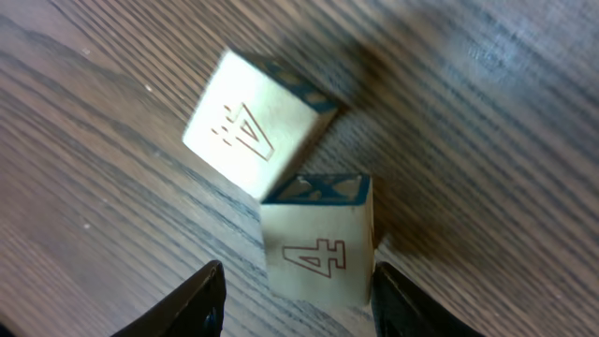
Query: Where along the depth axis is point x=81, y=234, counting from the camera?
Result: Looks like 155 mm.
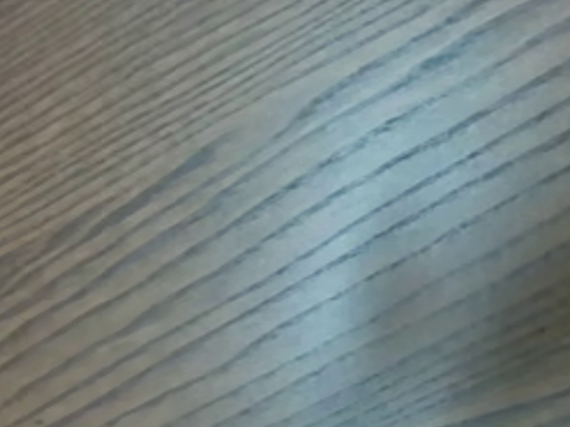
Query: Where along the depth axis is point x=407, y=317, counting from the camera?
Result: Looks like 251 mm.
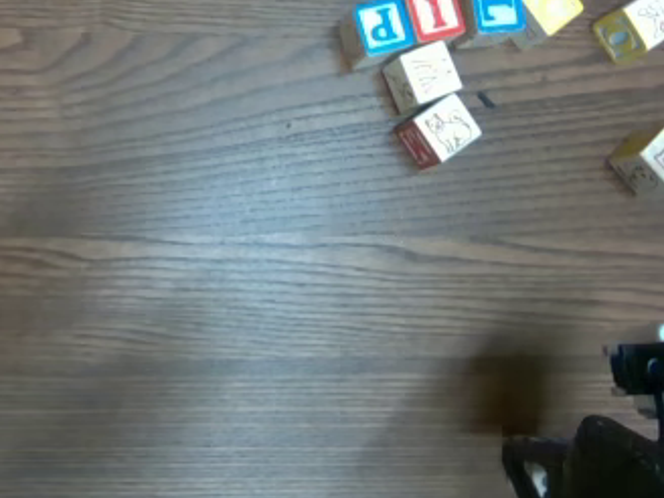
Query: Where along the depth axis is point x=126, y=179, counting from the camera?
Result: Looks like 368 mm.
